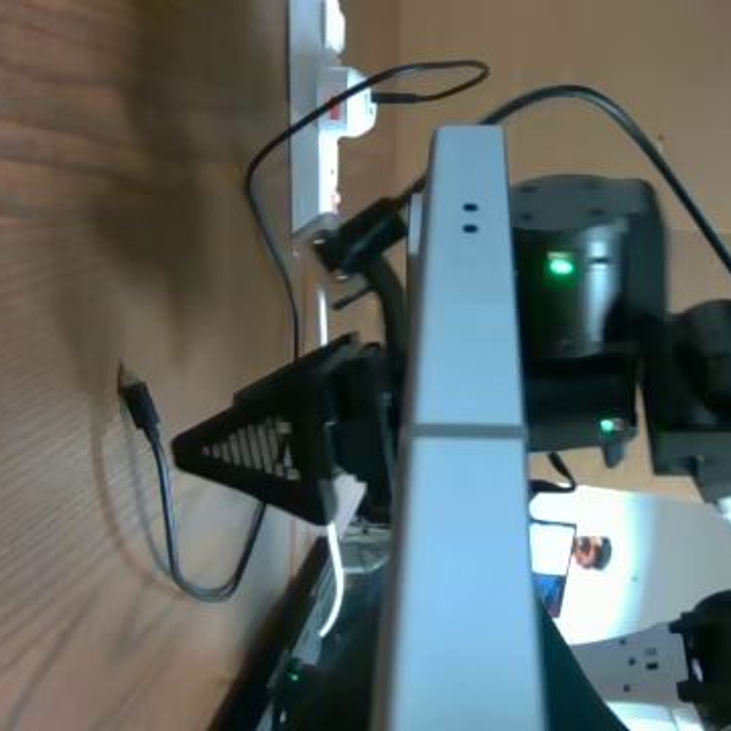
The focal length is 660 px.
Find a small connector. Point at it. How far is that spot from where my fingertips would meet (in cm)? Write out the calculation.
Where the fingertips would meet: at (443, 600), depth ≈ 9.5 cm
Small connector: at (135, 394), depth ≈ 32.6 cm
Ahead = object depth - fingertip depth = 32.6 - 9.5 = 23.1 cm
Right of the fingertips ≈ -15.5 cm
Down from the fingertips ≈ -2.0 cm
Total distance = √(ahead² + right² + down²) = √(23.1² + (-15.5)² + (-2.0)²) = 27.9 cm
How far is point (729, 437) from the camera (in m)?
0.261
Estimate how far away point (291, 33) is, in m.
0.498
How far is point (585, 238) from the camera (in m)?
0.239
